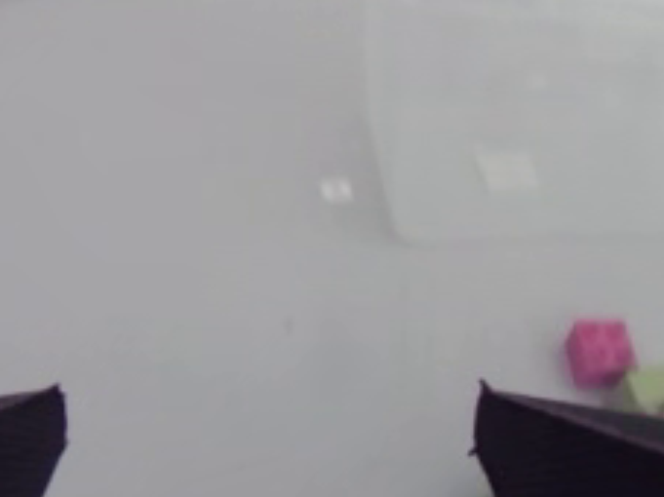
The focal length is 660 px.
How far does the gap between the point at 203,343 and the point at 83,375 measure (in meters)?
0.065

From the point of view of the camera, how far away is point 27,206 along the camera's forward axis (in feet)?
1.306

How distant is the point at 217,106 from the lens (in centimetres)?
48.1

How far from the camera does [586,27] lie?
0.271 m

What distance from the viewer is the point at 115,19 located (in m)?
0.578

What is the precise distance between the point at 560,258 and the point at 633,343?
72 mm

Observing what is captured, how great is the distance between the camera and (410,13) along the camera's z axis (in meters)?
0.265

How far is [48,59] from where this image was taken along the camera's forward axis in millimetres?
523

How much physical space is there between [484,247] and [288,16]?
12.53 inches

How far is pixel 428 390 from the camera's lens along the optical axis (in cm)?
32.6

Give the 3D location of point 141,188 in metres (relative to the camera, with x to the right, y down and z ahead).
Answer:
(-0.123, -0.039, 0.415)

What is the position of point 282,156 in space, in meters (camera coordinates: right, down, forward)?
(-0.033, -0.062, 0.445)

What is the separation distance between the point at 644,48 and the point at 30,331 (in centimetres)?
34.7

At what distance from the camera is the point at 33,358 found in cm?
32.0

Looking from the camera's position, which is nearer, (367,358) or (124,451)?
(124,451)

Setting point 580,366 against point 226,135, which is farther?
point 226,135

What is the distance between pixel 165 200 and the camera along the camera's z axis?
0.409m

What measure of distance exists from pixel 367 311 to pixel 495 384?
0.080 m

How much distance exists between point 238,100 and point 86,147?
120mm

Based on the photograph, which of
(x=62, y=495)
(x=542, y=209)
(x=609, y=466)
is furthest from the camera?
(x=542, y=209)

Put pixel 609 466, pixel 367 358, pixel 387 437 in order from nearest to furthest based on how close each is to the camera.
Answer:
1. pixel 609 466
2. pixel 387 437
3. pixel 367 358

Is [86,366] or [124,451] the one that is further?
[86,366]

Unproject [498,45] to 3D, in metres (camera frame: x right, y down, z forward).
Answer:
(0.076, -0.090, 0.281)
